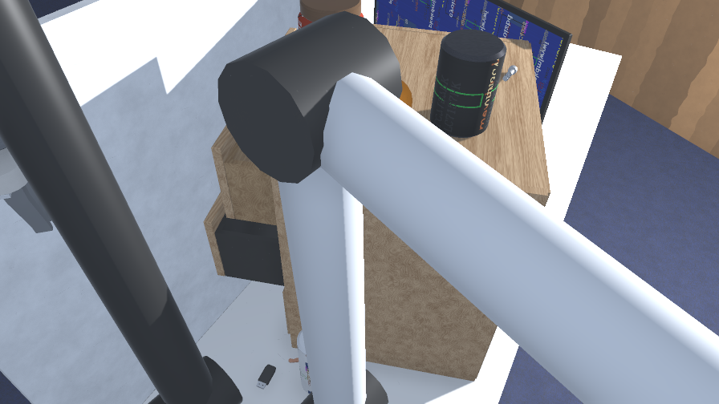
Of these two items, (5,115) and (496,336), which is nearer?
(5,115)

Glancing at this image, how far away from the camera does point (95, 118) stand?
81.4 cm

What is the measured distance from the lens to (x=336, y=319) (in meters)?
0.457

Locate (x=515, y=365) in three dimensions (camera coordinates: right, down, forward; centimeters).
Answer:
(59.0, 61.7, 189.8)

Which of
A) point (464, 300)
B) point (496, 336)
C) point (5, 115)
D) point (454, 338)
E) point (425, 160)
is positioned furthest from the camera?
point (496, 336)

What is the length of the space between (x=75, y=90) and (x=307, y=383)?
57.7 cm

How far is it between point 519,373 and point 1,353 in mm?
1634

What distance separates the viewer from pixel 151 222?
101.8 cm

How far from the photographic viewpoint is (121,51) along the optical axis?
2.665ft

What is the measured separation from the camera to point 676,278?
222.1 centimetres

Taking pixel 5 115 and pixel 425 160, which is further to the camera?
pixel 5 115

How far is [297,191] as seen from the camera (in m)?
0.359

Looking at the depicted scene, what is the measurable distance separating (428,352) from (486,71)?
465 millimetres

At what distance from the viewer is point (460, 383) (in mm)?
844

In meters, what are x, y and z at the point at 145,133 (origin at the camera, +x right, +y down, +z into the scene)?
(-0.392, -0.126, 0.920)

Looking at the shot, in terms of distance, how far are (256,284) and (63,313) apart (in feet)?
1.117

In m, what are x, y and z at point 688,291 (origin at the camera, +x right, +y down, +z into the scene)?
(1.424, 0.387, 2.172)

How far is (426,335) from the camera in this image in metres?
0.780

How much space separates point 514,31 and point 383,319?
54.5 centimetres

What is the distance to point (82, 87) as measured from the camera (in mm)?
773

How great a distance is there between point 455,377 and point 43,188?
68.3cm

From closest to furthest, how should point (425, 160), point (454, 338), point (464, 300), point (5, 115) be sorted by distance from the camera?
point (425, 160), point (5, 115), point (464, 300), point (454, 338)
